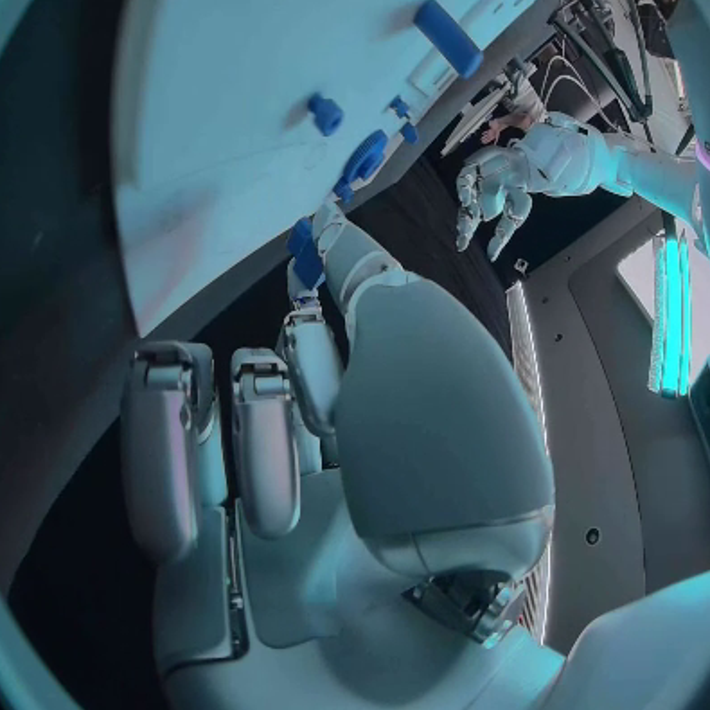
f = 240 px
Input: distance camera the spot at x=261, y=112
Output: 7.1 cm
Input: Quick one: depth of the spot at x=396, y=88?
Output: 14.7 cm
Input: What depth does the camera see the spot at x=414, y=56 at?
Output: 11.7 cm
